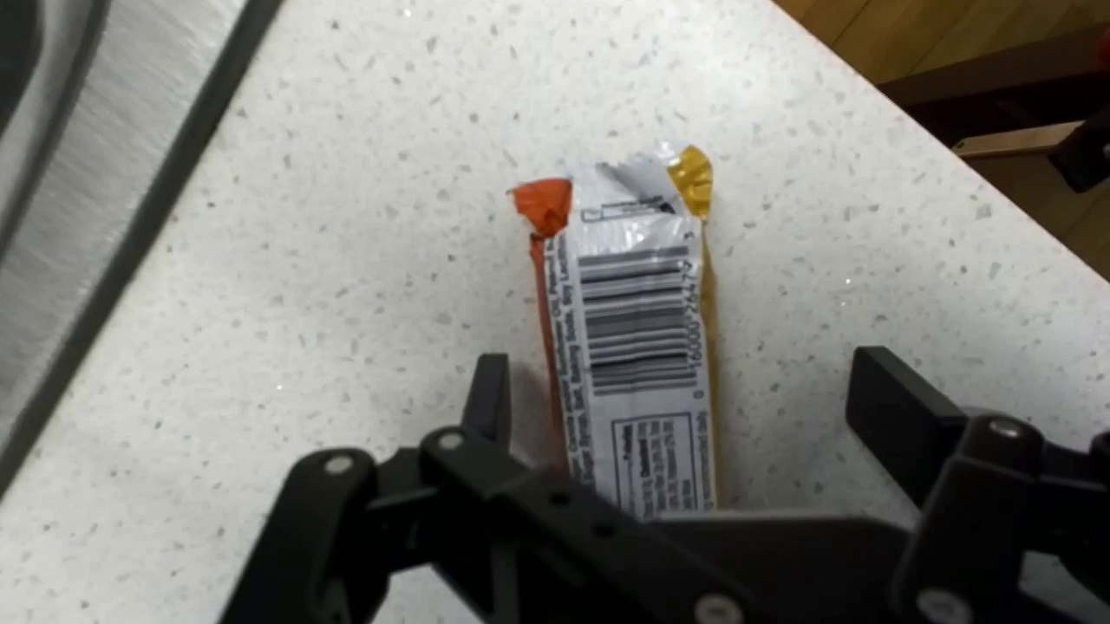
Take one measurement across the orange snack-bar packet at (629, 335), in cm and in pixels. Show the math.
True size ≈ 3.8 cm
Edge pixels: (547, 351), (715, 320)
Size in pixels = √((715 − 547)² + (351 − 320)²) = 171 px
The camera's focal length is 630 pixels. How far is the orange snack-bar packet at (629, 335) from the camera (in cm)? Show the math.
Distance = focal length × true size / size in pixels = 630 × 3.8 / 171 = 14.0 cm
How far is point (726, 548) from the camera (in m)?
0.087
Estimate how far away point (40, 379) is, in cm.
17.9
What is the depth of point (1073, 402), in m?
0.162
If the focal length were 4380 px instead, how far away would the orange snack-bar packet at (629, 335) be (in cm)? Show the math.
Distance = focal length × true size / size in pixels = 4380 × 3.8 / 171 = 97.3 cm
